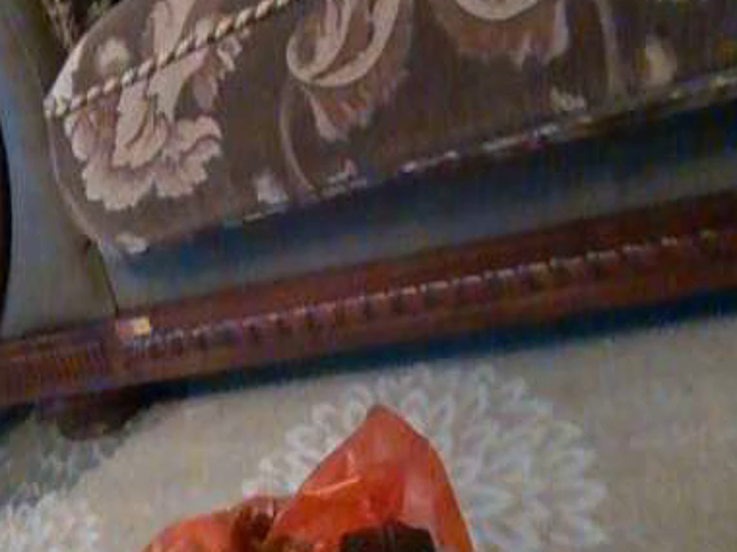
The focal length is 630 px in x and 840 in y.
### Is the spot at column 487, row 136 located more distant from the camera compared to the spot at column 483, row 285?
Nope.

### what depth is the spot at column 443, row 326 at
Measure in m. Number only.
0.809

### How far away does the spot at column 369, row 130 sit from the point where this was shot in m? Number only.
0.662

